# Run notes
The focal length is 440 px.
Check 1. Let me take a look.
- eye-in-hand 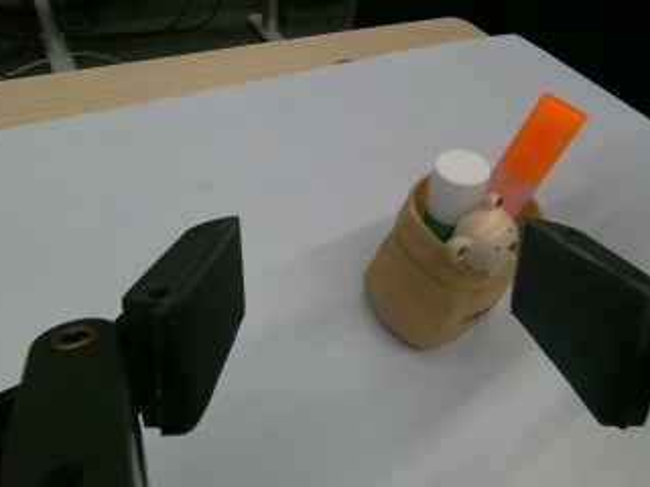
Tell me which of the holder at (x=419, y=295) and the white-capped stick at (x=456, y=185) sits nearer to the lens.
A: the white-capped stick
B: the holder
A

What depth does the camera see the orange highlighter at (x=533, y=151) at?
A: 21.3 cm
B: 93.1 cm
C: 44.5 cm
A

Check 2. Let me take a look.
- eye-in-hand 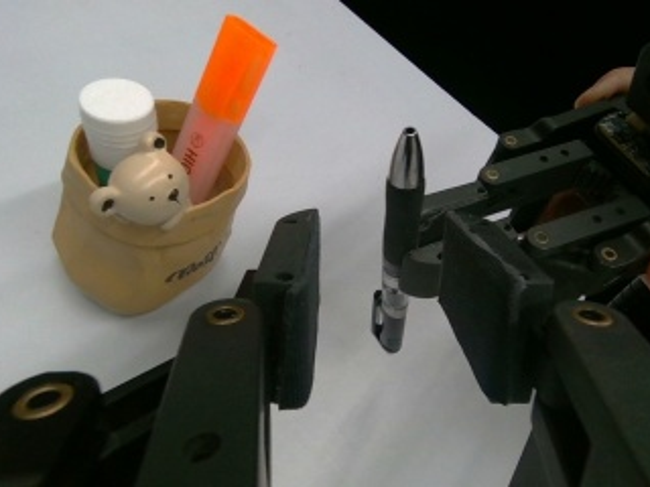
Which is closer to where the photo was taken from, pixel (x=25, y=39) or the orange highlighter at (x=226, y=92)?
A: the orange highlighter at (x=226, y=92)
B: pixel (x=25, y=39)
A

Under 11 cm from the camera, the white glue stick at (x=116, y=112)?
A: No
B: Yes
A

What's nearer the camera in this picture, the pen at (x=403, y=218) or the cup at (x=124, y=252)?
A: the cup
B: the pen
B

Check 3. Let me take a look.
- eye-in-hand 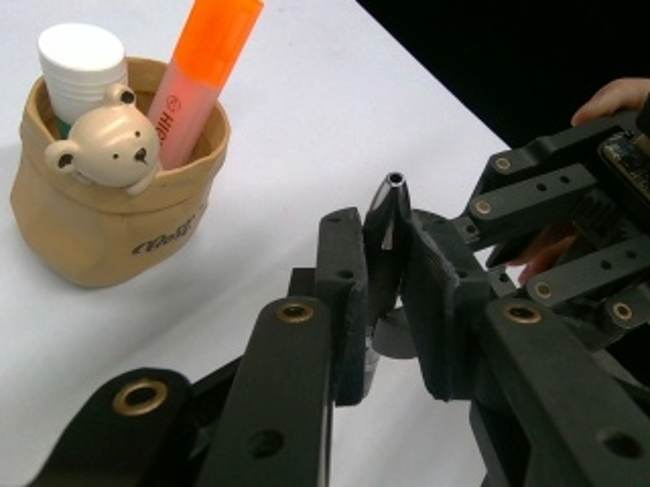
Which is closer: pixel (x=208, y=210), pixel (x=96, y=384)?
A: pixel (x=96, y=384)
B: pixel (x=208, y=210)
A

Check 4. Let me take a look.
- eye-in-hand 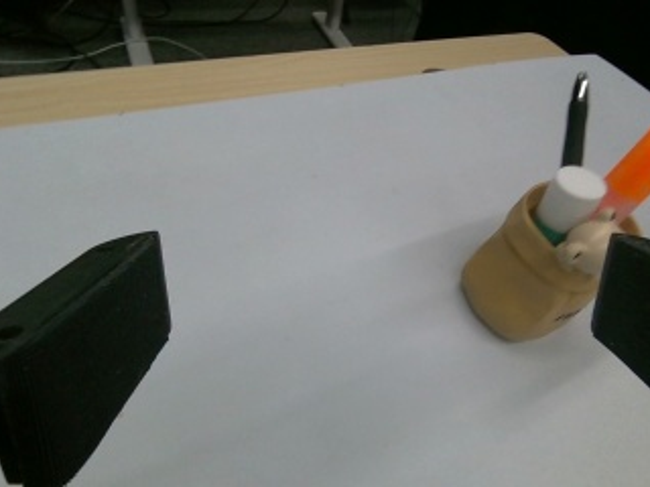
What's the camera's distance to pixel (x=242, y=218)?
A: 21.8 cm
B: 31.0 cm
B

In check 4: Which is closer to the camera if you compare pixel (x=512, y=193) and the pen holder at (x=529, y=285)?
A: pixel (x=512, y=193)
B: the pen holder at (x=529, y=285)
B

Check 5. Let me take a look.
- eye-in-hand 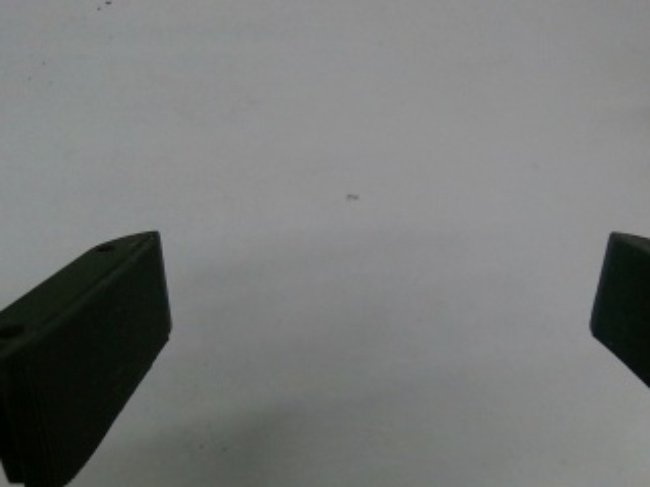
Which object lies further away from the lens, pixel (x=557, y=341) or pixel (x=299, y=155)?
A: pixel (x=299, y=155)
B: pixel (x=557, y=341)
A

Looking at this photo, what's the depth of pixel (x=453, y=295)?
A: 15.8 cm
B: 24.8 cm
A

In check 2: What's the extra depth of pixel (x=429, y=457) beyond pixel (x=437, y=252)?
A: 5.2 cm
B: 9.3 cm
B

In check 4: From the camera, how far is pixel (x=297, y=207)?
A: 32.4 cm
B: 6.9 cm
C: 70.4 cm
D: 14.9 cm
A

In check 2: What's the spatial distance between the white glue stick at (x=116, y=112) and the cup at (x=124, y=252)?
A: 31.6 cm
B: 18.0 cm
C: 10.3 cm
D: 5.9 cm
D

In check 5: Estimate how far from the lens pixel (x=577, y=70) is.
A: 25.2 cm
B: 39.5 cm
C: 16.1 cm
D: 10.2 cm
A

